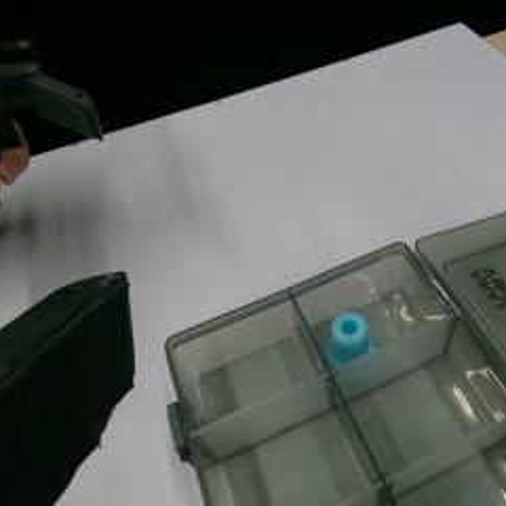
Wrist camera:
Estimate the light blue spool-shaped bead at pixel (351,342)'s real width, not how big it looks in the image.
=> 2.0 cm
